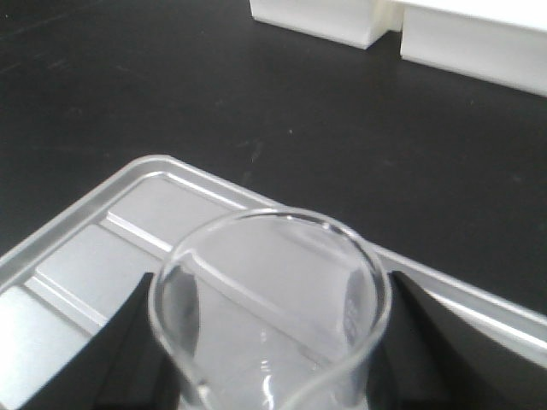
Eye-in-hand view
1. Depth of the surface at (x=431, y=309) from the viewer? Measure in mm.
91 mm
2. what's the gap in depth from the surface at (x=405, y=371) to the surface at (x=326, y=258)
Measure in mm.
113 mm
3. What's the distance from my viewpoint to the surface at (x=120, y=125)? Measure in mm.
300 mm
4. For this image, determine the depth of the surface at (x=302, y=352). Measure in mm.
173 mm
